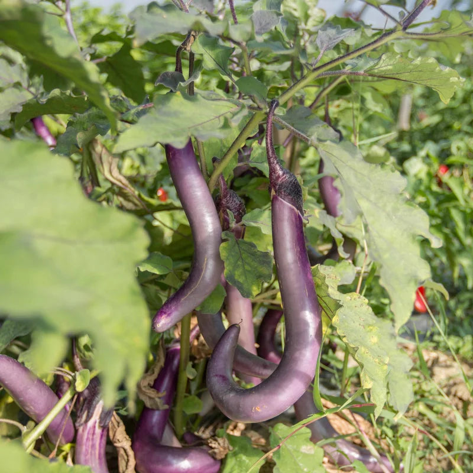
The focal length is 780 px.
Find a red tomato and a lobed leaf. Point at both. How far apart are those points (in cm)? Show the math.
Red tomato: pixel (420, 301), depth ≈ 125.4 cm
Lobed leaf: pixel (369, 343), depth ≈ 76.1 cm
Offset in the image plane ≈ 16.6 cm
Depth offset = 125.4 − 76.1 = 49.3 cm
Total distance = √(offset in the image plane² + depth offset²) = √(16.6² + 49.3²) = 52.0 cm
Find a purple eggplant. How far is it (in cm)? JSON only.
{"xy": [292, 304], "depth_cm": 72.8}
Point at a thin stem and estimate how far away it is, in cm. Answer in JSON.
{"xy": [182, 375], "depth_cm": 89.0}
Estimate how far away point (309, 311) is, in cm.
72.8
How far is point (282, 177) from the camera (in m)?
0.716
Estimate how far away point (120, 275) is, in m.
0.474
